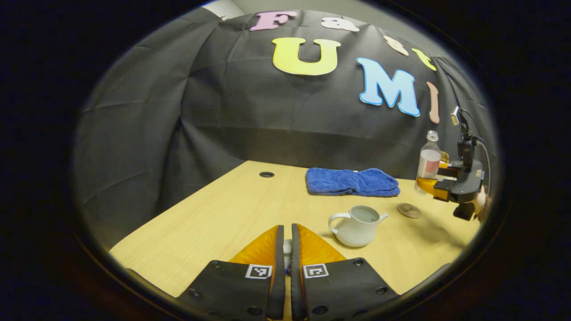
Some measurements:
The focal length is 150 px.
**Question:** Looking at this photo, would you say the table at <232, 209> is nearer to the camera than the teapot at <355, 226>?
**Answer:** Nope.

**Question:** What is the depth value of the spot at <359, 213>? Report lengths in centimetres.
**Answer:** 21.0 cm.

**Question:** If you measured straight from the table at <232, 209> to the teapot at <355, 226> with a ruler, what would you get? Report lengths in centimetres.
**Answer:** 25.1 cm.

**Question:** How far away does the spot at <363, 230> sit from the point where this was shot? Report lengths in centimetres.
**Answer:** 17.2 cm.

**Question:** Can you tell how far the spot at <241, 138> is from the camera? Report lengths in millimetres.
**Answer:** 614 mm.

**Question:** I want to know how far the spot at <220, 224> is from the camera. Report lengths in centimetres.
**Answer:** 23.0 cm.

